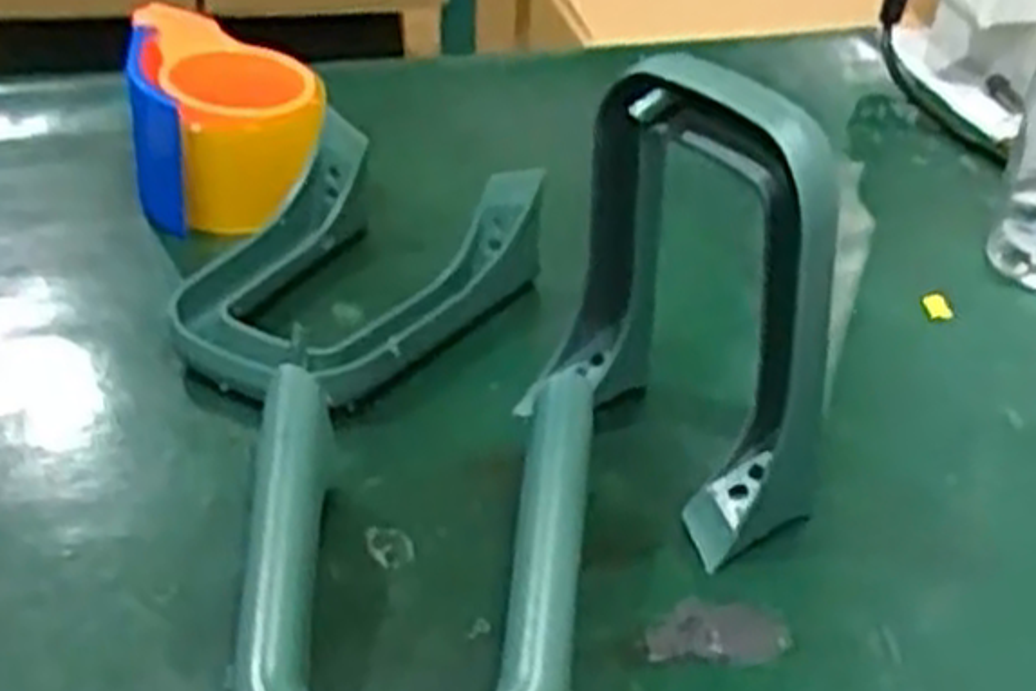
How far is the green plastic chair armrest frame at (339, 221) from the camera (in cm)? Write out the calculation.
Opposite edges: (177, 352), (543, 174)
Physical span ≈ 19.2 cm
Span in the image = √((543 - 177)² + (352 - 174)²) = 407 px
Focal length ≈ 1310 px
Distance = focal length · physical span / span in the image = 1310 · 19.2 / 407 = 61.8 cm
